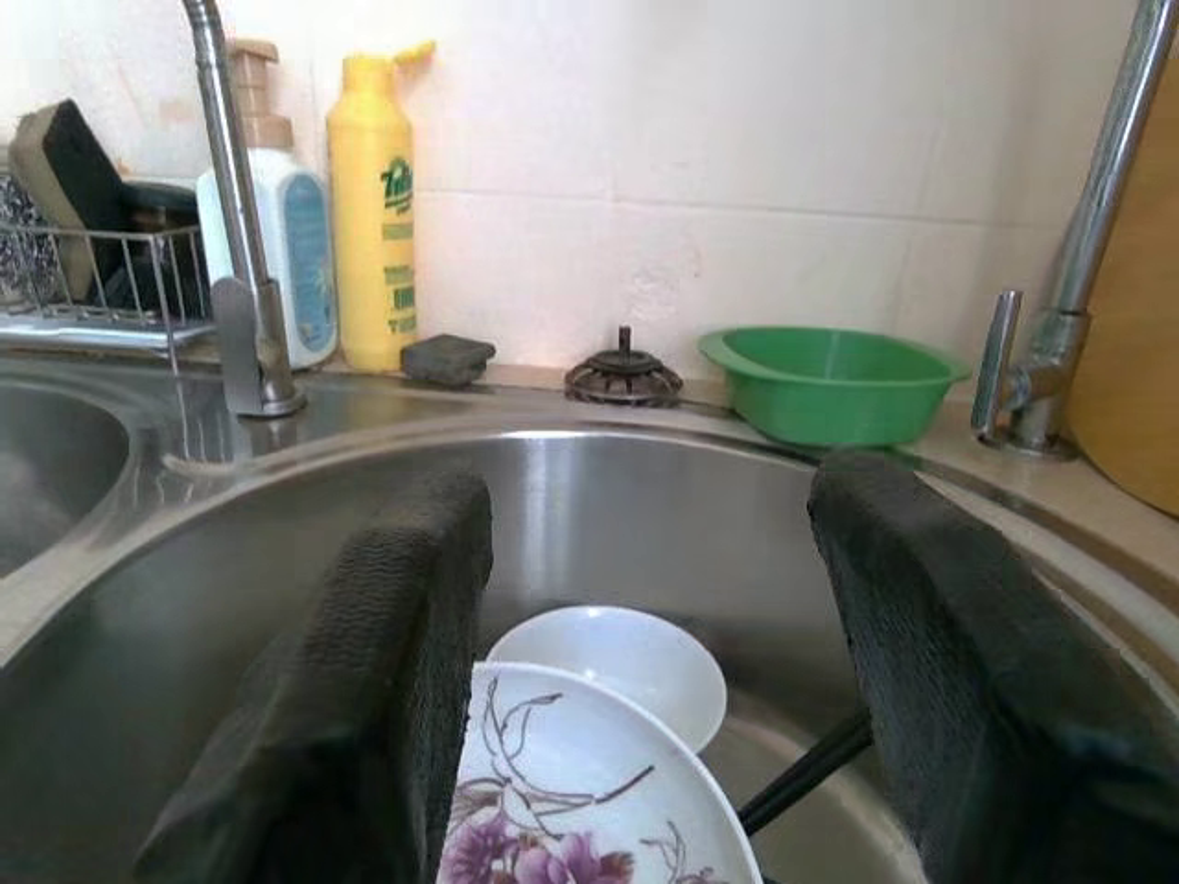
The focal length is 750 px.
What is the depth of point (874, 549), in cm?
7.9
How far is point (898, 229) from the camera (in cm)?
49.1
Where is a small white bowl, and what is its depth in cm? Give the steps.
Position in the image: (619, 649)
Edges: (529, 619), (725, 706)
Span in pixels = √((725 − 529)² + (706 − 619)²) = 214 px
True span ≈ 11.8 cm
Distance = focal length × true span / span in pixels = 750 × 11.8 / 214 = 41.4 cm
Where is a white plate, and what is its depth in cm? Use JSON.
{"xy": [579, 790], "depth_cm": 29.8}
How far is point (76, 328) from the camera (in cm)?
47.2
